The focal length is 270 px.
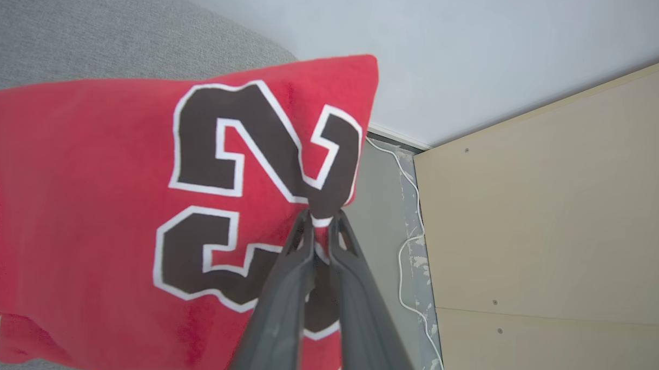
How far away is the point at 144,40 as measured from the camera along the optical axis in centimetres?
24.7

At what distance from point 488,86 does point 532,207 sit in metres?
0.34

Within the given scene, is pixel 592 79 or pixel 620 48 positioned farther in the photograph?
pixel 592 79

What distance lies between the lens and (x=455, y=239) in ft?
2.72

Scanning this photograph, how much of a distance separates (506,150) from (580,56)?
28.2cm

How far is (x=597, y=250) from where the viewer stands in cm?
57.0

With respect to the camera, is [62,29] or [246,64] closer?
[62,29]

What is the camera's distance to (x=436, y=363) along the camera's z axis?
31.01 inches

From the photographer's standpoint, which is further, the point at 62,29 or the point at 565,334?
the point at 565,334

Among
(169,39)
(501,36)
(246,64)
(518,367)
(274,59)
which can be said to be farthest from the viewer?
(518,367)

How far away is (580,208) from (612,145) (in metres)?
0.16

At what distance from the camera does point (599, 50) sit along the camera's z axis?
1.851ft

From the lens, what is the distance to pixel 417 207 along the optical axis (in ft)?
3.08

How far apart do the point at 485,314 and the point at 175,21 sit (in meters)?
0.91

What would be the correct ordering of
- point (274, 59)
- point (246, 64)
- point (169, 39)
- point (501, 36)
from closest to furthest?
point (169, 39) → point (246, 64) → point (274, 59) → point (501, 36)

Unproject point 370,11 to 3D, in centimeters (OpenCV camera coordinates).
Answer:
(6.9, -29.4, 44.6)

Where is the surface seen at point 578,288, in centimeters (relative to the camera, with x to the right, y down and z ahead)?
(56.9, 23.7, 58.0)

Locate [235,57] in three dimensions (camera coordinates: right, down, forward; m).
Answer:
(-0.111, -0.151, 0.312)

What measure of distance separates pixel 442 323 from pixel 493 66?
0.72 metres

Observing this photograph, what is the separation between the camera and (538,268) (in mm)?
649

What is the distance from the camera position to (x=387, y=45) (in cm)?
52.1

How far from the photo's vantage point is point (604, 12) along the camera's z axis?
47.0 cm

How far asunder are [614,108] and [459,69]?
0.37 metres
